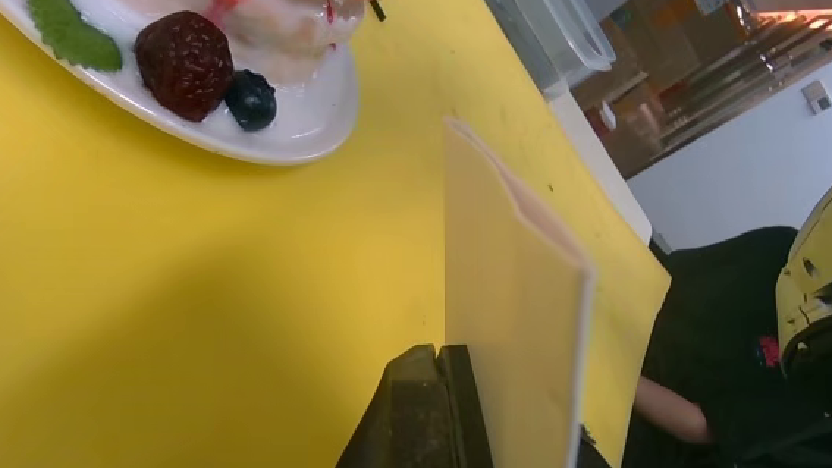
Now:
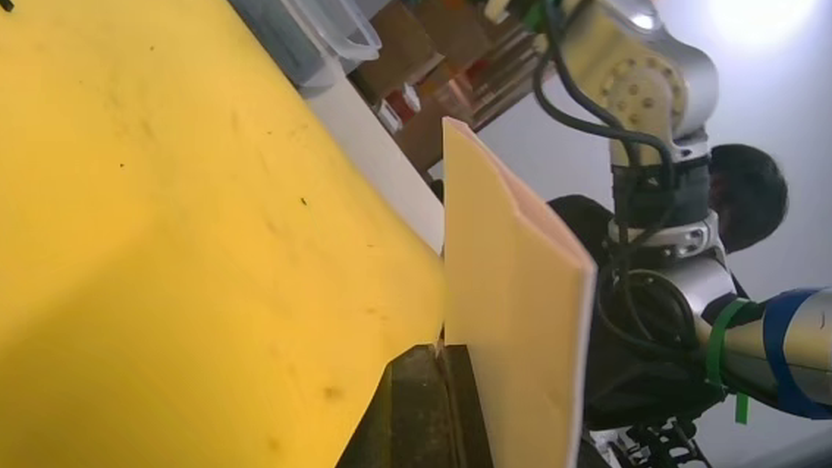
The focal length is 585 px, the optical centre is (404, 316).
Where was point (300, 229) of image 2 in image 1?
hidden
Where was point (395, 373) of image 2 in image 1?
on the gripper
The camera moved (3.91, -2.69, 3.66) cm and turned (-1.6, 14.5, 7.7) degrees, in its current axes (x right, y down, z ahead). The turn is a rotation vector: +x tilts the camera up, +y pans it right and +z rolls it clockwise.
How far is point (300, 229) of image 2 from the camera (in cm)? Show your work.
Same point in image 1: hidden, so can't triangulate
Depth ≈ 27.8 cm
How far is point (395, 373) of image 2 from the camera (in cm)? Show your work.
Same point in image 1: it moves with the camera, so can't triangulate
Depth ≈ 7.5 cm
